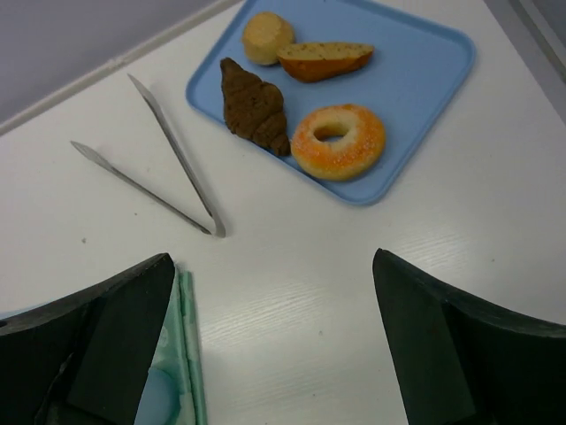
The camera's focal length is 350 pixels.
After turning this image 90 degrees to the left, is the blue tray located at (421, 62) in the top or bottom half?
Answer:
Top
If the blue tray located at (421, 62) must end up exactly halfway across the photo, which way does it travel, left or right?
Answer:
Left
